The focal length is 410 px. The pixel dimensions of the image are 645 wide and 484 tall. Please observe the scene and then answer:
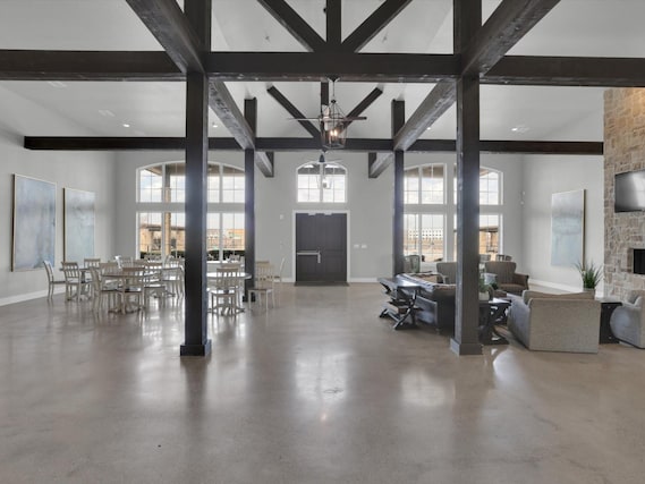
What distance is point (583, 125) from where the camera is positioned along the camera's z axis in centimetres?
941

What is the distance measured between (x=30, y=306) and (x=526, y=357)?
8.23 meters

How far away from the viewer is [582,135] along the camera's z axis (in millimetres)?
9567

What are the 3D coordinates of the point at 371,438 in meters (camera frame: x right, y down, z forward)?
(0.31, 1.23, 2.56)

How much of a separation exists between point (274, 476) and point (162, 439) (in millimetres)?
836

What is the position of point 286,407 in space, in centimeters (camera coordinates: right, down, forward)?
(-27, 123, 304)

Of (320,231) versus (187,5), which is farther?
(320,231)

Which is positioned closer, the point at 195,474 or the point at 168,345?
the point at 195,474

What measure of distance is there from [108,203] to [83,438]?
34.6 feet

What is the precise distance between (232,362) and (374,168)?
293 inches

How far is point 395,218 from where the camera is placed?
7.88 m

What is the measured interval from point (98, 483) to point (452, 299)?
178 inches

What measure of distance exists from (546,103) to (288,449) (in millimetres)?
8748

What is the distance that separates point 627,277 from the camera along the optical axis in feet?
22.8

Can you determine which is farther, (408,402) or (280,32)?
(280,32)

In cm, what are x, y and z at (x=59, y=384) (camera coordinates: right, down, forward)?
(-225, 122, 352)

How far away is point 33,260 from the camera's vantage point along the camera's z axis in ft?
28.0

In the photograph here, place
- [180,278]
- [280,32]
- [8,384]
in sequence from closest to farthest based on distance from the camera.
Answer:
[8,384] → [280,32] → [180,278]

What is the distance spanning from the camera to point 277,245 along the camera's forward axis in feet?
39.6

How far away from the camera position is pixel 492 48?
3706mm

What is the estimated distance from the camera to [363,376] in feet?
12.2

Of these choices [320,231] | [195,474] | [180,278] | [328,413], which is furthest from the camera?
[320,231]

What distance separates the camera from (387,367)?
13.2 ft
